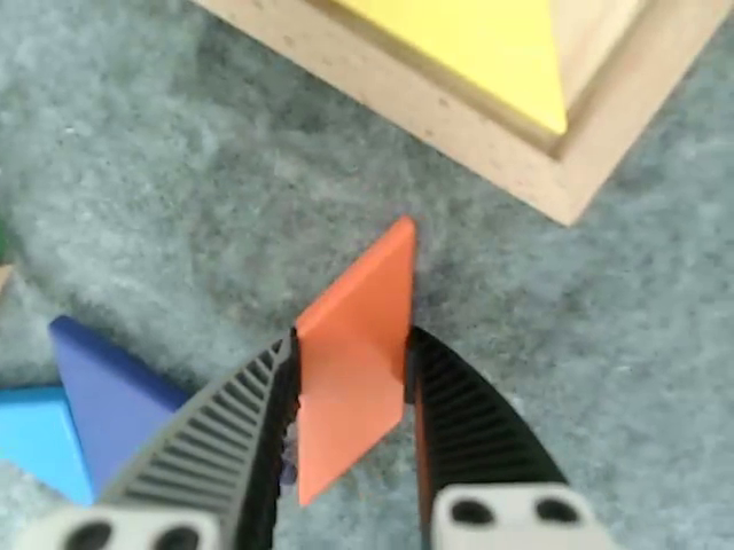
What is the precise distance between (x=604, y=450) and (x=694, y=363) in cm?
3.0

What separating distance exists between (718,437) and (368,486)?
87mm

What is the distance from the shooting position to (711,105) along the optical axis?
3.88 inches

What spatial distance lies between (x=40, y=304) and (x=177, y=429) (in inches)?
2.12

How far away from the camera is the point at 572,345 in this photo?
0.12m

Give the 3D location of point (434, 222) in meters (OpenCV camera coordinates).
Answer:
(0.014, -0.012, 0.109)

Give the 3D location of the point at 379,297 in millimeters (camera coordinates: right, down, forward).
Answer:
(3, 4, 109)

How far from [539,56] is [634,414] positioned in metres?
0.09

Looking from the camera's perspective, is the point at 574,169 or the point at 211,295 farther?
the point at 211,295

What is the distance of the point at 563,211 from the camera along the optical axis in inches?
3.92

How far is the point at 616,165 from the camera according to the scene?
0.10 meters

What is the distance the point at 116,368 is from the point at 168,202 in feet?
0.13

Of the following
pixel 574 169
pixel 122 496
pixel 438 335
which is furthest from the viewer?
pixel 438 335

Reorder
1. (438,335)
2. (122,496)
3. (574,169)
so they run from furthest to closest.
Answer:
(438,335), (574,169), (122,496)

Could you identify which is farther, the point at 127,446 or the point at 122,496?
the point at 127,446

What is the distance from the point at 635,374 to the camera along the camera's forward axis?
0.394ft

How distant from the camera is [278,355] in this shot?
10.7 centimetres

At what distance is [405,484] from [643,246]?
8.0 cm

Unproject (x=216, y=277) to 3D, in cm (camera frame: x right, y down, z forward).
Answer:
(-3.4, 0.0, 11.7)

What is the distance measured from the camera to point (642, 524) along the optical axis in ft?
0.45

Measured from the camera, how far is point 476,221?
0.356ft

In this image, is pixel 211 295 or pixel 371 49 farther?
pixel 211 295

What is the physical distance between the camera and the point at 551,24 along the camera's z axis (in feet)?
0.30
